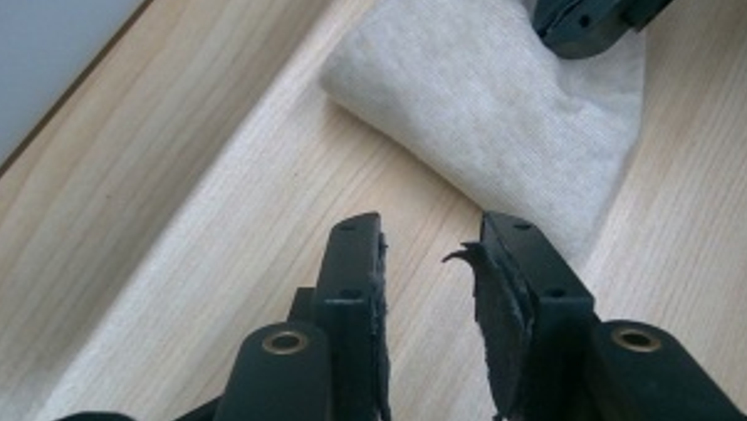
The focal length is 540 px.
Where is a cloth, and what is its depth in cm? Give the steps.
Pixel: (515, 117)
Edge pixels: (382, 0), (622, 163)
Size in the image = √((622 - 382)² + (163 - 0)²) = 290 px
True size ≈ 8.1 cm
Depth = focal length · true size / size in the image = 540 · 8.1 / 290 = 15.1 cm
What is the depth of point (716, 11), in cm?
19.1
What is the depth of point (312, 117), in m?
0.160
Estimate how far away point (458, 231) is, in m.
0.159
